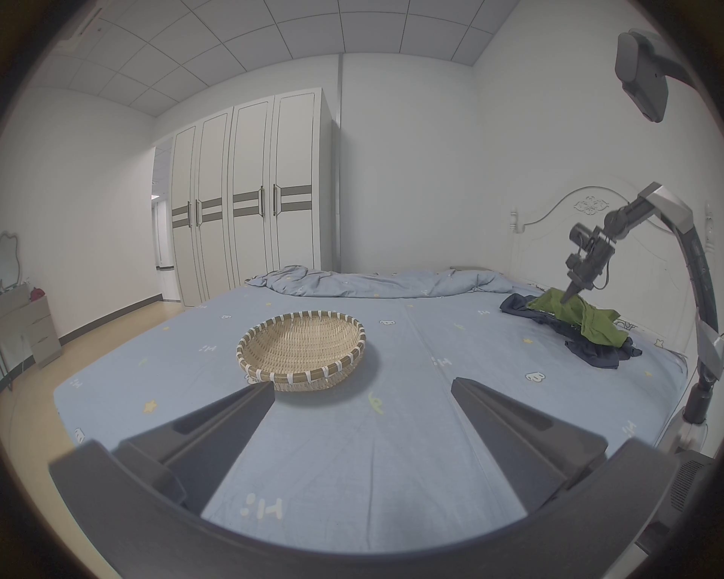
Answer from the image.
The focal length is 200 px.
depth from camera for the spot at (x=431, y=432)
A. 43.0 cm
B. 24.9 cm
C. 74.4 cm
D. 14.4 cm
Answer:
B
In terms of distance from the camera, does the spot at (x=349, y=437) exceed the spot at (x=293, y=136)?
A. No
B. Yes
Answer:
A
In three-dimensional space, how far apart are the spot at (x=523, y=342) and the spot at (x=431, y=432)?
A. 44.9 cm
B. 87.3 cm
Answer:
A
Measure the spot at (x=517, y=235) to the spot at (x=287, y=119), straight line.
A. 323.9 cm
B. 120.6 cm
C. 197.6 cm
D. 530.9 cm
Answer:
C
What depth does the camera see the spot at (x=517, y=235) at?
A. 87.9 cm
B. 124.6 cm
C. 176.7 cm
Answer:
B
